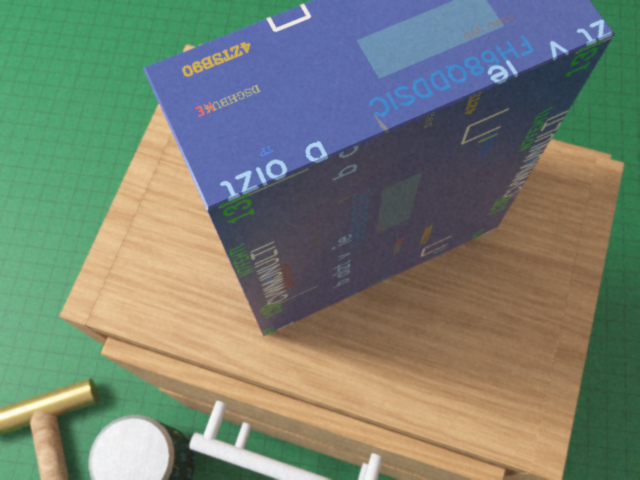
Which is the more distant of the box located at (369, 133) and pixel (131, 360)?
A) the box located at (369, 133)
B) pixel (131, 360)
B)
Along the viewing direction, how far away is pixel (359, 66)?
A) 0.249 meters
B) 0.498 meters
A)
How much distance separates the camera from pixel (265, 147)?
A) 0.238 meters
B) 0.154 meters
A)
I want to know how far pixel (218, 284) is from the camera.
A) 0.427 meters
B) 2.018 meters
C) 0.717 meters
D) 1.203 meters
A)
Assess if pixel (316, 443) is at a larger distance from the camera than pixel (247, 477).
A) No
B) Yes
A)
